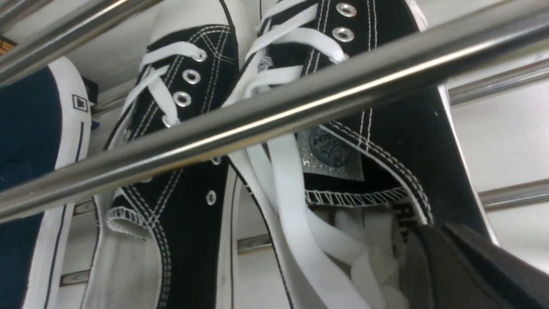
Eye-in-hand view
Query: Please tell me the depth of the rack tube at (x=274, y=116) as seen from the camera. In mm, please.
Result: I'd say 90 mm.
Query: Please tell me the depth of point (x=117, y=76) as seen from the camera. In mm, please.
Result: I'd say 478 mm.
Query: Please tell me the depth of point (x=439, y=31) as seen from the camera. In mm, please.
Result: I'd say 80 mm.
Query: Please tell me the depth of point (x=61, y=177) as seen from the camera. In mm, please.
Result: I'd say 112 mm.
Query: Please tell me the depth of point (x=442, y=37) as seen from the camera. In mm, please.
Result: I'd say 79 mm.
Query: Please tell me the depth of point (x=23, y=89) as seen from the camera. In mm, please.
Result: I'd say 338 mm.
